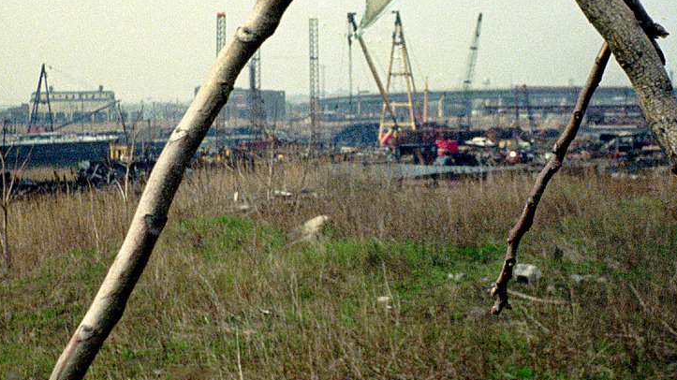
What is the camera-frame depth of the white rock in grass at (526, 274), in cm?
492.0
